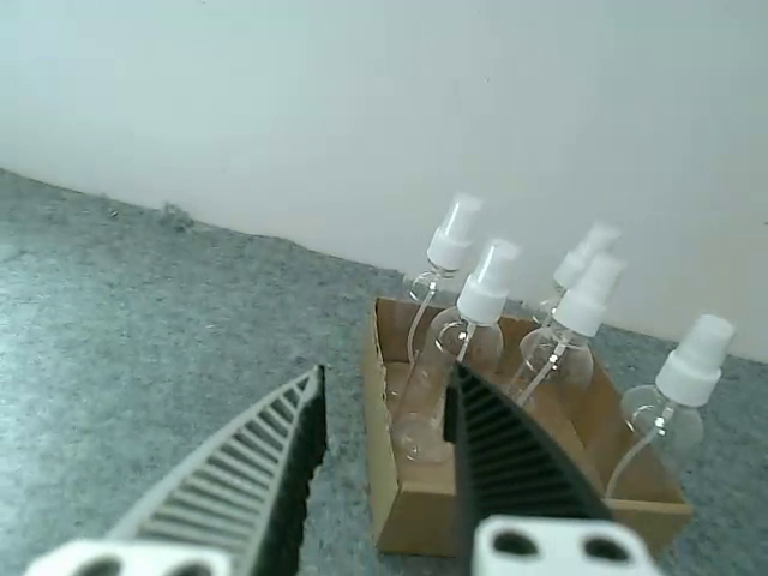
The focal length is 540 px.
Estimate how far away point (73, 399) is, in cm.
30.9
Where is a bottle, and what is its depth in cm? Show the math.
Pixel: (465, 333)
Edges: (426, 336), (496, 366)
Span in the image = √((496 - 426)² + (366 - 336)²) = 76 px
Real span ≈ 4.4 cm
Depth = focal length × real span / span in the image = 540 × 4.4 / 76 = 31.3 cm
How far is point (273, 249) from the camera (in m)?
0.500
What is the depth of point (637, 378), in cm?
46.7
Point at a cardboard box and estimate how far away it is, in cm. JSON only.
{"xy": [412, 495], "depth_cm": 24.5}
